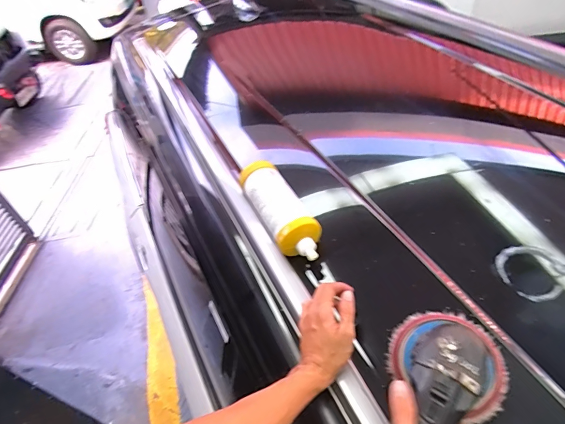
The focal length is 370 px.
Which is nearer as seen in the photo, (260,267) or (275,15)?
(275,15)

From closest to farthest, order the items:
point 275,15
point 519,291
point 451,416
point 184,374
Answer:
1. point 451,416
2. point 519,291
3. point 275,15
4. point 184,374

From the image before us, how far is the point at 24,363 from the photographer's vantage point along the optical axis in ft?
7.36

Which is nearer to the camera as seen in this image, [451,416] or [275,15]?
[451,416]

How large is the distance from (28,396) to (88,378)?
2.908 feet

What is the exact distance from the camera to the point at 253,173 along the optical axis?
74.4 centimetres

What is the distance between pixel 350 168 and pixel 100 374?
2142 mm

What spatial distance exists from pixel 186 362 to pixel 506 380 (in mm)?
2123

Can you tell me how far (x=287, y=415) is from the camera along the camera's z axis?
452 mm

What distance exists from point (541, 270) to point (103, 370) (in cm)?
226.9

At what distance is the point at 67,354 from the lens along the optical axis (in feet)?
8.06

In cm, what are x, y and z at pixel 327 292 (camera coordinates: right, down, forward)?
(6.7, 12.1, 55.9)

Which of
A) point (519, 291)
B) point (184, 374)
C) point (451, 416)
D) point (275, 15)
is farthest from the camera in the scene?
point (184, 374)

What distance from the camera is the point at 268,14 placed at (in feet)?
6.56

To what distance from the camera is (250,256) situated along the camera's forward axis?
2.54 metres

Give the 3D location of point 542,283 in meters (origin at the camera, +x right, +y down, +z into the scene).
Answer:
(0.422, 0.117, 0.602)

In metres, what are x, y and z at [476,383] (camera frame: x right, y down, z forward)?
(0.210, 0.186, 0.402)

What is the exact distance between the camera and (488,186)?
255.7cm

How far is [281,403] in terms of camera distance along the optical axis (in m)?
0.45

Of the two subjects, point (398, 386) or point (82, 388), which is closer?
point (398, 386)

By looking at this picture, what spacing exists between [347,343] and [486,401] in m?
0.20

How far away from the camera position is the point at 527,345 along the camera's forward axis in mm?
561

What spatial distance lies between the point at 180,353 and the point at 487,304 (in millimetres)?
2070
